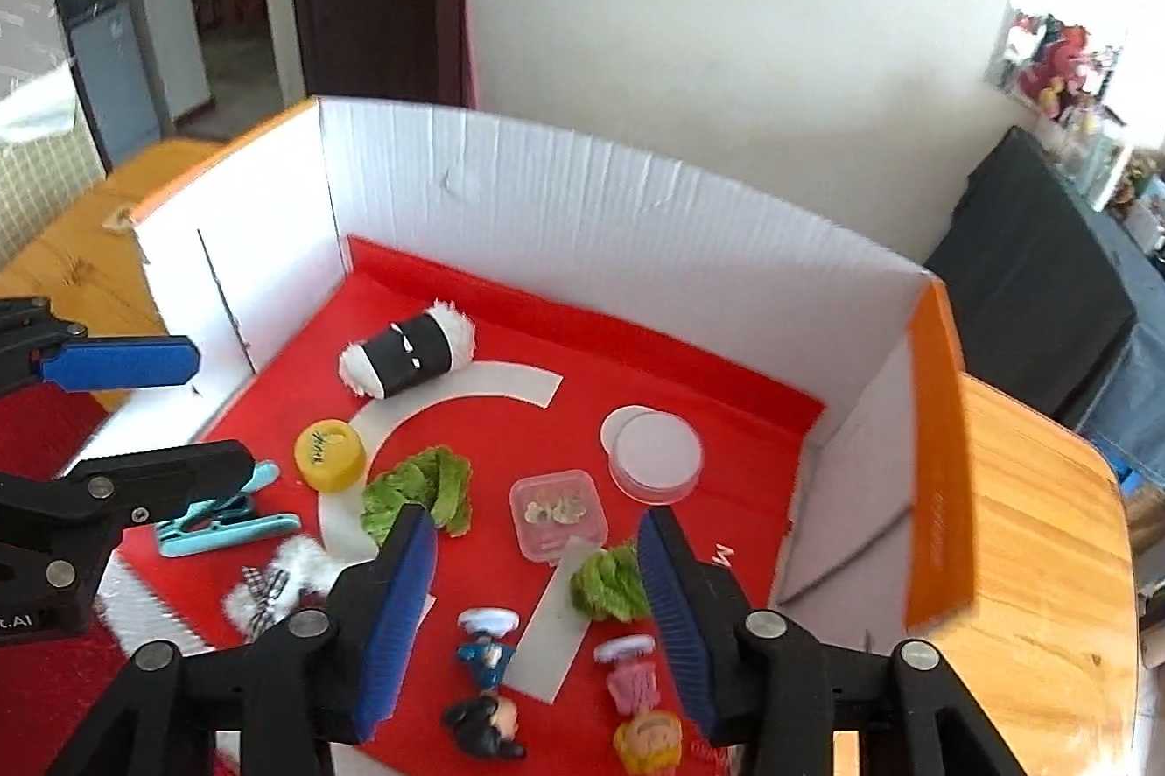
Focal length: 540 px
Is the list [the white round lid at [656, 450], the teal clip] already sorted by image x from largest to smallest, with x growing rightward?
yes

If this image were shown on a transparent display and viewed from its back, is the white round lid to the right or left of the teal clip?
left

